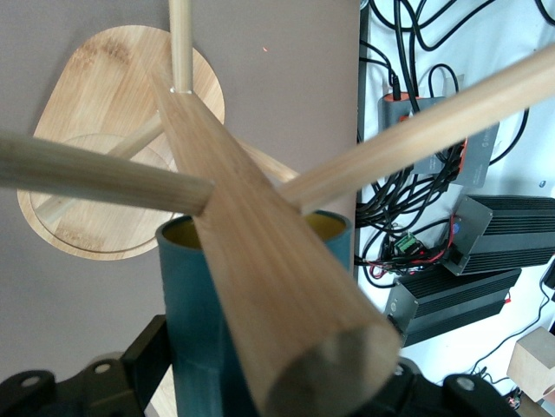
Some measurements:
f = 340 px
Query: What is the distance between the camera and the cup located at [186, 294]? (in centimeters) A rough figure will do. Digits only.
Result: 11
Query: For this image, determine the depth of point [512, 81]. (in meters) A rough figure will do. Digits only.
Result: 0.07
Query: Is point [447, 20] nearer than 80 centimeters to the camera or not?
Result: Yes
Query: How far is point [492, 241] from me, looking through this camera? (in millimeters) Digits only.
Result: 517
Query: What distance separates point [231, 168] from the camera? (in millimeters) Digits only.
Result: 107
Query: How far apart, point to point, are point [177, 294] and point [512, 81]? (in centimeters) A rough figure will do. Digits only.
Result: 11
